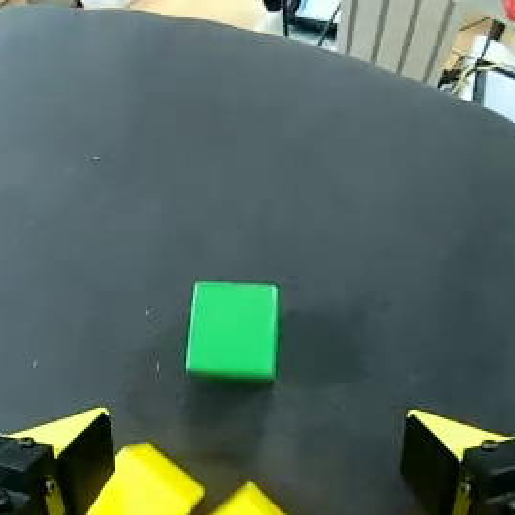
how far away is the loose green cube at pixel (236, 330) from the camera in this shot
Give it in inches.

approx. 5.4 inches

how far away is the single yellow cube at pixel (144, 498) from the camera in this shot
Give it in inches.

approx. 4.6 inches

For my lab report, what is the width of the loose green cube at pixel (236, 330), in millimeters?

approx. 32 millimeters

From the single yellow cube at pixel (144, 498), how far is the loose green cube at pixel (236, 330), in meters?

approx. 0.068 meters

